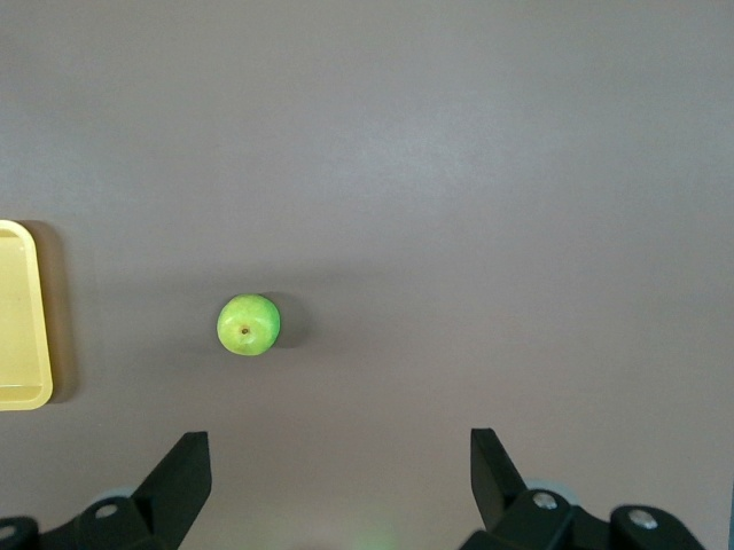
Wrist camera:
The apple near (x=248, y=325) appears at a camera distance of fifty-seven centimetres.
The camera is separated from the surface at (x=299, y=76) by fifty-nine centimetres.
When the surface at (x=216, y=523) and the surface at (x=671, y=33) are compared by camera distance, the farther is the surface at (x=216, y=523).
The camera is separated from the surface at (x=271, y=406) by sixty-six centimetres.
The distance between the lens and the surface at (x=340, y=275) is sixty-three centimetres.
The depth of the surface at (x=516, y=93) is sixty centimetres.
